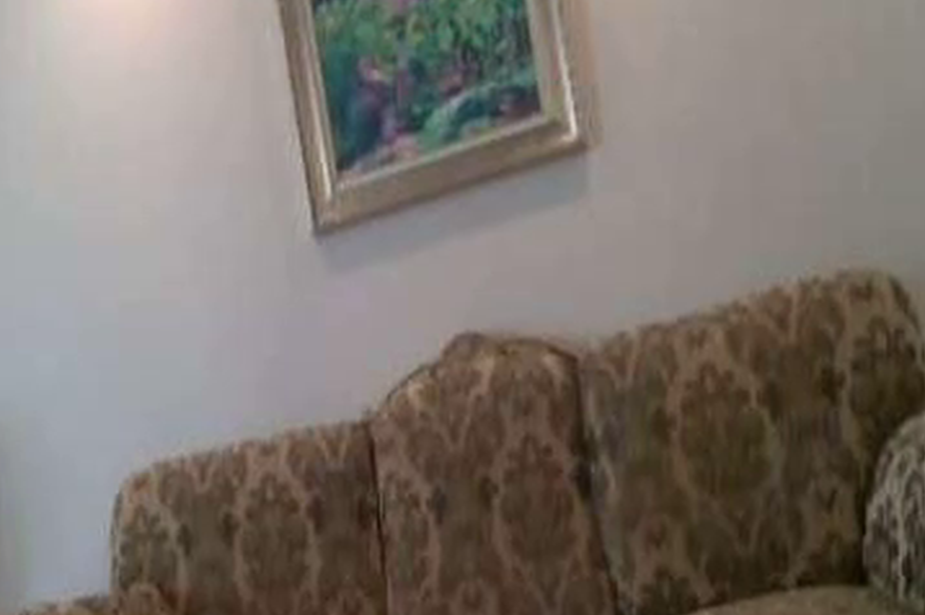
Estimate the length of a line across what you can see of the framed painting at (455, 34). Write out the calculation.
Actual size ≈ 77.3 cm
Edge pixels: (290, 62), (563, 17)
Apparent size = sqrt((563 - 290)^2 + (62 - 17)^2) = 277 px
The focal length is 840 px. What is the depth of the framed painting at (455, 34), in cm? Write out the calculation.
Depth = focal length * actual size / apparent size = 840 * 77.3 / 277 = 234.4 cm
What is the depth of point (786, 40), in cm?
217.4
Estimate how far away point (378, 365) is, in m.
2.40
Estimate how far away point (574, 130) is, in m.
2.28
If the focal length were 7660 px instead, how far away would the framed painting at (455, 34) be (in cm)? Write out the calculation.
Depth = focal length * actual size / apparent size = 7660 * 77.3 / 277 = 2137.6 cm
